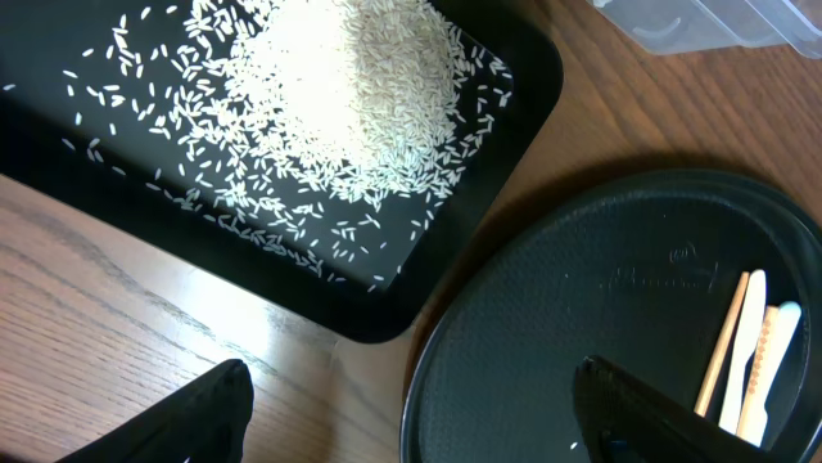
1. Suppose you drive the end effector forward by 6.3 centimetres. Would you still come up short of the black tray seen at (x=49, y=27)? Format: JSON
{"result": true}
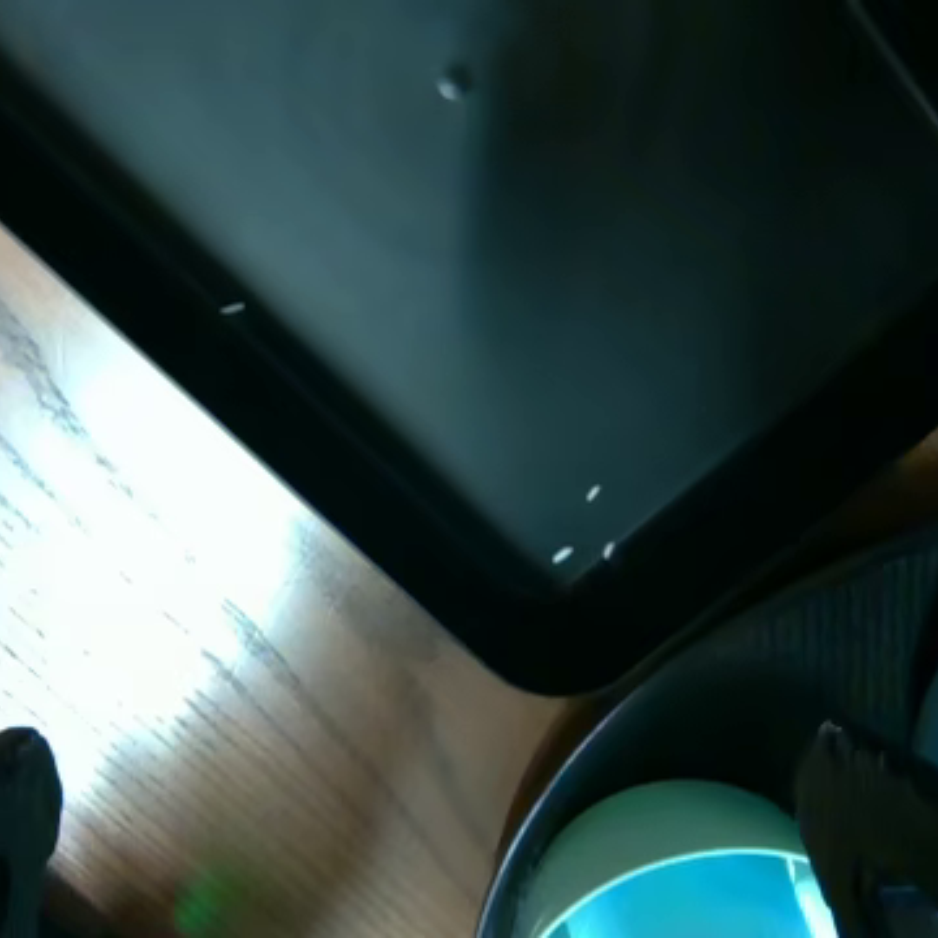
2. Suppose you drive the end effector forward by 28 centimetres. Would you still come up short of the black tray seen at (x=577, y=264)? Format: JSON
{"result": false}
